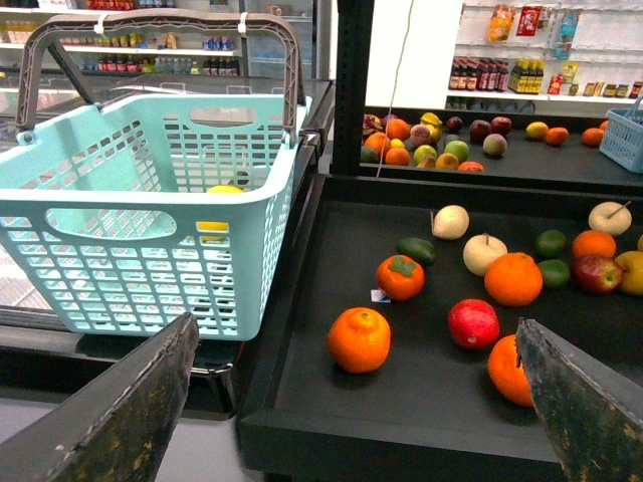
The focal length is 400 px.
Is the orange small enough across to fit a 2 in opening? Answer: nope
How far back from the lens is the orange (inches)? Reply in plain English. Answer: Maybe 21.0 in.
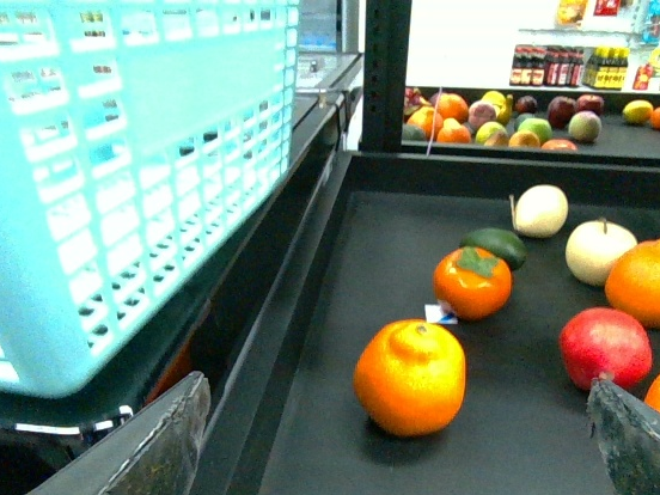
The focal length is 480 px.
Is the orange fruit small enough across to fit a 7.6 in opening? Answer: yep
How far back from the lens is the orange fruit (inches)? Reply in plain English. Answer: Maybe 15.2 in.
